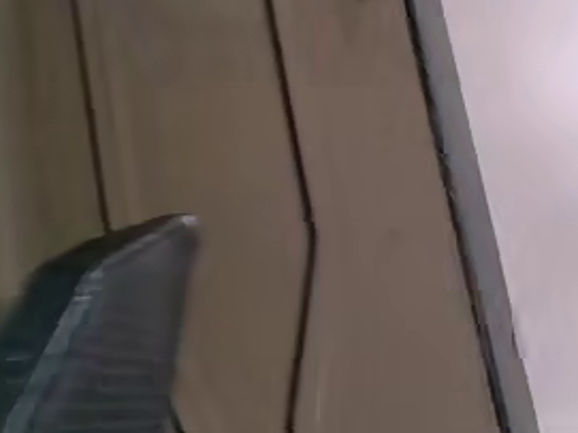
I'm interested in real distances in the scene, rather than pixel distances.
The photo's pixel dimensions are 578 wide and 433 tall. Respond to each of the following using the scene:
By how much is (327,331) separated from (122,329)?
58 millimetres

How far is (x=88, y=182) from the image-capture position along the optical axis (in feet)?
0.463

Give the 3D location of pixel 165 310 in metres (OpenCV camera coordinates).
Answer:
(-0.013, 0.010, 0.094)

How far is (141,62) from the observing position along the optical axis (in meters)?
0.143

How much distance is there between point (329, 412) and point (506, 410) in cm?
2.7

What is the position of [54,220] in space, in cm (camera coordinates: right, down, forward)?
(-3.7, 0.1, 13.9)

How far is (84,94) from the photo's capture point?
14.4cm

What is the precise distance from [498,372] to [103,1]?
9.0 cm

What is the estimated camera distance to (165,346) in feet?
0.309

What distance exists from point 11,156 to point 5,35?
2.1 centimetres

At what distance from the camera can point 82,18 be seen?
0.146 m

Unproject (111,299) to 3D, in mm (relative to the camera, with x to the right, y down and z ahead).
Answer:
(-16, 7, 78)

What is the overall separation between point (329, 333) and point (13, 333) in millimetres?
69

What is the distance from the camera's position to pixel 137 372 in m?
0.084

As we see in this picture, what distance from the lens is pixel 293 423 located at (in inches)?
5.23

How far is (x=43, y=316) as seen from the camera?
0.072 meters

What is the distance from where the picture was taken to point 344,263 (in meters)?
0.132
